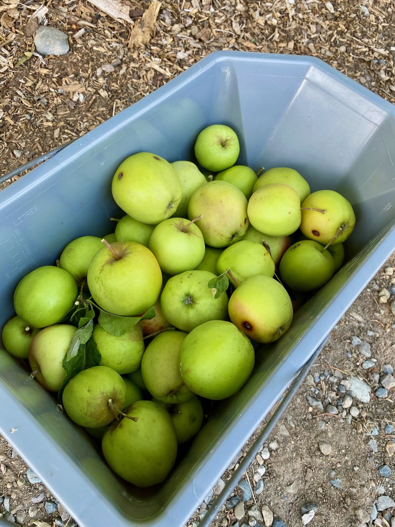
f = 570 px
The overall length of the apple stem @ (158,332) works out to 3 cm.
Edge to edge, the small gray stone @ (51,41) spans 4 cm.
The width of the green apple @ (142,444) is 7 cm.
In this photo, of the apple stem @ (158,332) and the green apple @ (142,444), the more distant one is the apple stem.
